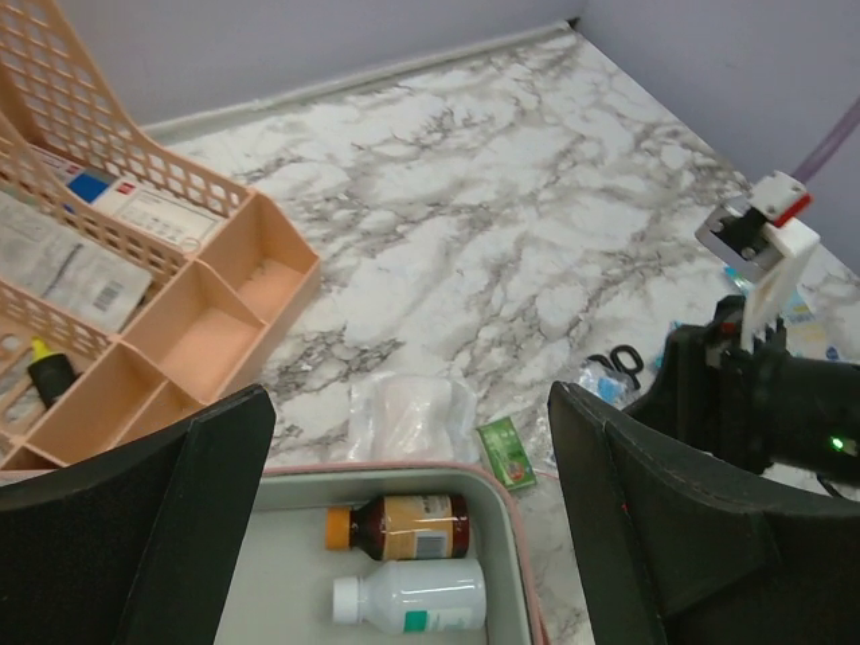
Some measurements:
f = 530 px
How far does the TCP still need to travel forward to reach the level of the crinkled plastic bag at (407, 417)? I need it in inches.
5.4
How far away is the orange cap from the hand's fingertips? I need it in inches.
9.7
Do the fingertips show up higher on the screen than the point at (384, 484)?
yes
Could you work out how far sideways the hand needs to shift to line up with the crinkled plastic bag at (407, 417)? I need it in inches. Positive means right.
-0.5
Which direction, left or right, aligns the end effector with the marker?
left
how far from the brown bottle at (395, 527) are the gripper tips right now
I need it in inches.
9.4
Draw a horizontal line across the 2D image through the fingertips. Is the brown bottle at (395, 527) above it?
no
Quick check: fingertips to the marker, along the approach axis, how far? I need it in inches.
5.8
